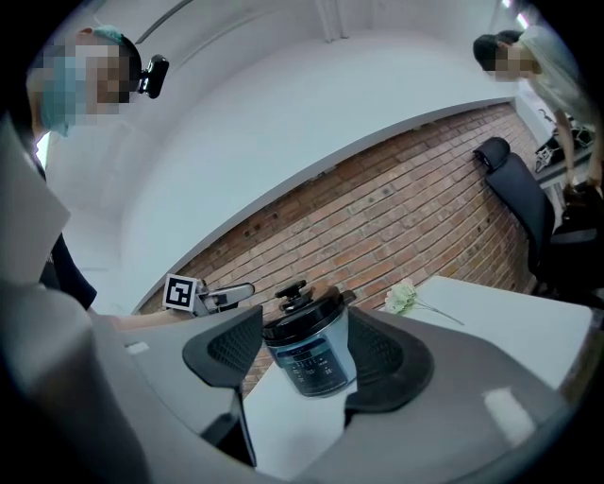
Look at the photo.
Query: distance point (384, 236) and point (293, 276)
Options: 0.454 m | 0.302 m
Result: 0.454 m
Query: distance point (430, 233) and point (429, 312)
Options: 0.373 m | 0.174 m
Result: 0.373 m
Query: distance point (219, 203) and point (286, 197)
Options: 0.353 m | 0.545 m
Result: 0.353 m
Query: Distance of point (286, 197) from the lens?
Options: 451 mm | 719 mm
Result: 719 mm
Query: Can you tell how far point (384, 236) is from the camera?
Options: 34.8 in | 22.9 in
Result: 22.9 in
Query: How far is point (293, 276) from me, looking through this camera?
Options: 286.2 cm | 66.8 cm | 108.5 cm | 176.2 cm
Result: 66.8 cm
